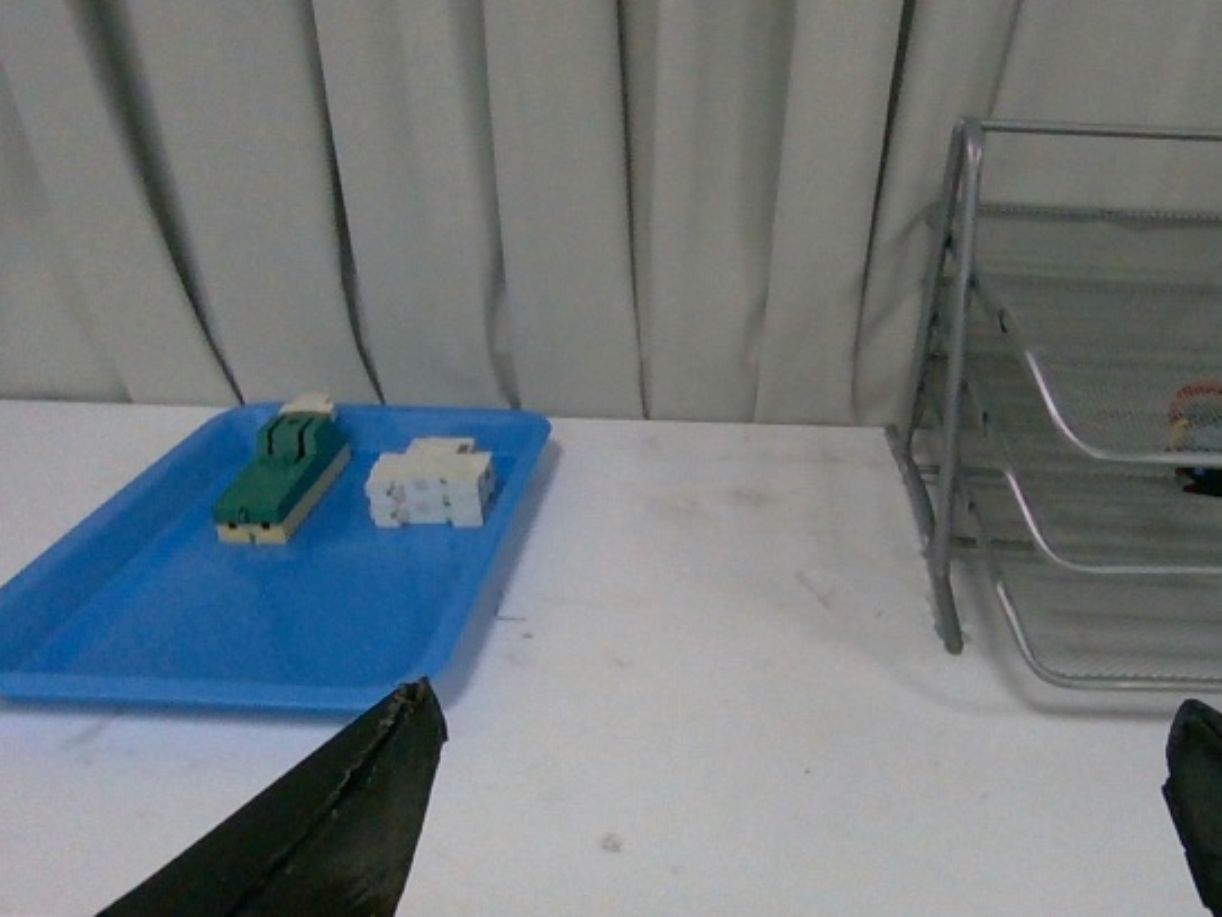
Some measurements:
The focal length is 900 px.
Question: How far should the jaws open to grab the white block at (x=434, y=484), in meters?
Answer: 0.083 meters

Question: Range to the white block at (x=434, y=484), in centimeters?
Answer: 59.7 centimeters

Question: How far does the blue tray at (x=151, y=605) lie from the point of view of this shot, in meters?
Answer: 0.535 meters

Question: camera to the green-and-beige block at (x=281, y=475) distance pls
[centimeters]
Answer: 61.3 centimeters

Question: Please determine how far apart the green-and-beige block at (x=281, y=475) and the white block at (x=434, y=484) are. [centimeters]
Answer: 11.2 centimeters

